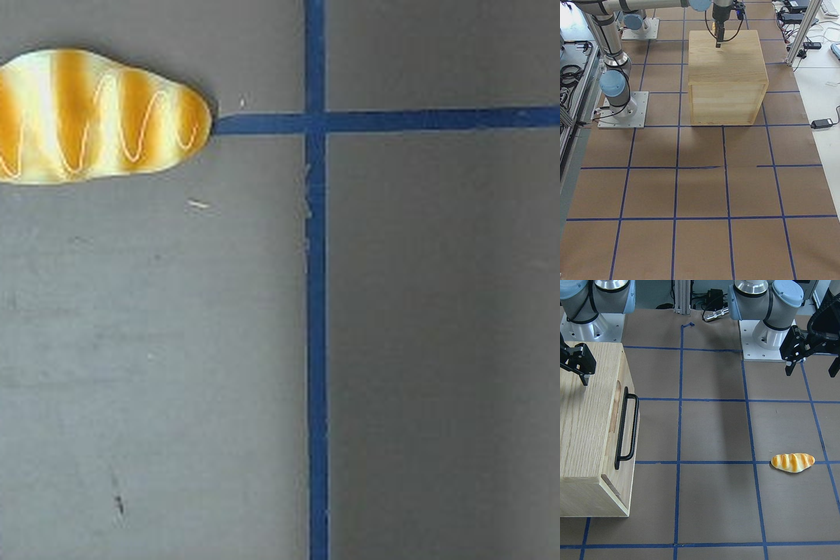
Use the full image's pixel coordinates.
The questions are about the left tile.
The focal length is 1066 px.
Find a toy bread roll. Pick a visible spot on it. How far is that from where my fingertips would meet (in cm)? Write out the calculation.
Where the fingertips would meet: pixel (316, 510), depth: about 15.9 cm
Toy bread roll: pixel (64, 119), depth: about 48.7 cm
Ahead = object depth - fingertip depth = 48.7 - 15.9 = 32.8 cm
Right of the fingertips: about -9.1 cm
Down from the fingertips: about -9.9 cm
Straight-line distance = sqrt(ahead^2 + right^2 + down^2) = sqrt(32.8^2 + (-9.1)^2 + (-9.9)^2) = 35.4 cm
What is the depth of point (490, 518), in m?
0.547
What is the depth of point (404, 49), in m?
0.507
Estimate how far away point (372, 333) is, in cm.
53.1
